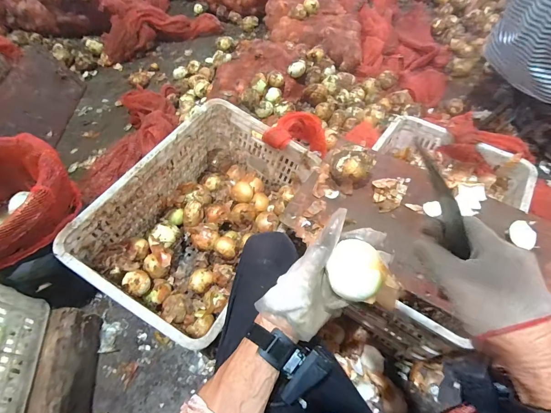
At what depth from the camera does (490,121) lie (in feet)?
3.772

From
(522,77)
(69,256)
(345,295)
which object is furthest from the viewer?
(522,77)

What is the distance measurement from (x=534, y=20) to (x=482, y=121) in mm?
431

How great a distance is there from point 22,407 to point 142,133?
2.680 feet

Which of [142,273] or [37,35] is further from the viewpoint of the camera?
[37,35]

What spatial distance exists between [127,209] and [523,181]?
959 mm

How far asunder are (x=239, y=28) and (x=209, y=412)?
195.9 cm

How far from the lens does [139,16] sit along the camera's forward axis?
4.929ft

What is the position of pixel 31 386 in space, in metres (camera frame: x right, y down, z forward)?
(-0.496, 0.366, 0.598)

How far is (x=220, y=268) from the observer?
2.580 feet

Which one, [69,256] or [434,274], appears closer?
[434,274]

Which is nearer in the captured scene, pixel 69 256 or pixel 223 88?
pixel 69 256

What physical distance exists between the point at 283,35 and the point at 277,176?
87.8 cm

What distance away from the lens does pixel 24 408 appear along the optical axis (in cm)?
57.9

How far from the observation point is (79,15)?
5.129 ft

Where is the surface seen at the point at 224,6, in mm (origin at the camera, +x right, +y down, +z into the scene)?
(-296, -1167, 1714)

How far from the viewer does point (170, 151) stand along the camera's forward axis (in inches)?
28.65

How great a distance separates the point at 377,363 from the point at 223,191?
0.621 m

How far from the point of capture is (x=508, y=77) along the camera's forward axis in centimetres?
88.9

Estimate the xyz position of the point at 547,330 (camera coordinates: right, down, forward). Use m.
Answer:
(0.196, 0.089, 0.212)

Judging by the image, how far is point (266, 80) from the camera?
112.8 cm

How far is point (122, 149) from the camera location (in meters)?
1.116

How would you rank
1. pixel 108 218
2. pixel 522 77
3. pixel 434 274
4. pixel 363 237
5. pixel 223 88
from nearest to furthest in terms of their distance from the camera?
pixel 434 274
pixel 363 237
pixel 108 218
pixel 522 77
pixel 223 88
